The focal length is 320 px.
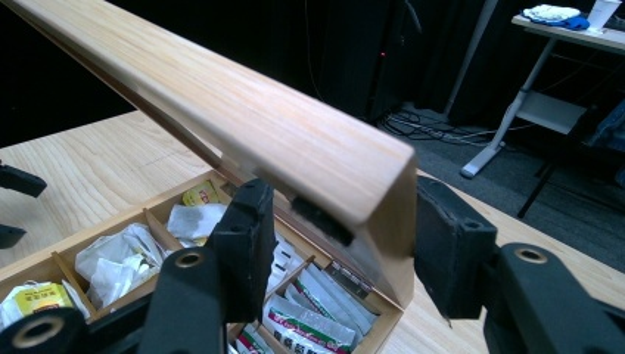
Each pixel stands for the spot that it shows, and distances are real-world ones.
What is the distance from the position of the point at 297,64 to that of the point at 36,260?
166.4cm

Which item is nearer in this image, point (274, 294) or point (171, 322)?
point (171, 322)

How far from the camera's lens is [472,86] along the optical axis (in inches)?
81.74

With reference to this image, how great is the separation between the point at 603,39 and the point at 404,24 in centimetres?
83.4

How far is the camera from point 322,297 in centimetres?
23.7

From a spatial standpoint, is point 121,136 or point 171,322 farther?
point 121,136

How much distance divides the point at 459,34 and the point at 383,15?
2.536 ft

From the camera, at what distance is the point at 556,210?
1.591 metres

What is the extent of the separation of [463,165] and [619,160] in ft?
2.608

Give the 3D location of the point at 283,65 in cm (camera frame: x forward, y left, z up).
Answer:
(166.6, 14.7, 57.8)

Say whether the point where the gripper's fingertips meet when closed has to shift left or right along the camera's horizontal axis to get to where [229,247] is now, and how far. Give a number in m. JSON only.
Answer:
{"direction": "left", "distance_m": 0.027}

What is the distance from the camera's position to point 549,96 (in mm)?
1859

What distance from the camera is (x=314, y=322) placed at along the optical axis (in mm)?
217

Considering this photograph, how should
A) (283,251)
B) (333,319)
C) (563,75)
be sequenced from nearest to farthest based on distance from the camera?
(333,319) < (283,251) < (563,75)

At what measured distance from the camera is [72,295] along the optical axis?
0.230 meters

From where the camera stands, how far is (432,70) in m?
2.220

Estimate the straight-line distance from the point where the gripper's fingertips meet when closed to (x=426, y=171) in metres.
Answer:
1.746

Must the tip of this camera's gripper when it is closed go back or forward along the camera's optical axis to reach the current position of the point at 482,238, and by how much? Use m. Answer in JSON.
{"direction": "back", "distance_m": 0.043}

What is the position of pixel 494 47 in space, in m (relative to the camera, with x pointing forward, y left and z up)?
(1.930, -1.107, 0.781)

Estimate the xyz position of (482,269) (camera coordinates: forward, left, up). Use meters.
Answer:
(0.070, -0.038, -0.020)

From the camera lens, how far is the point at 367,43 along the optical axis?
1643 mm

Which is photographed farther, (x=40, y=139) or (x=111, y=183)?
(x=40, y=139)

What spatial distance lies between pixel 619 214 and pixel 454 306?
2.188m

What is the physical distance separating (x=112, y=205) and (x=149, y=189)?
0.147 ft

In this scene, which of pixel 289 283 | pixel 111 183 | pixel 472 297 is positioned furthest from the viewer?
pixel 111 183

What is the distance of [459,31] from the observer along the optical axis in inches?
79.51

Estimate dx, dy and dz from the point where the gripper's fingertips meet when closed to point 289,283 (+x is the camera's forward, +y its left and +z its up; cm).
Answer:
(13.2, 2.6, -7.5)
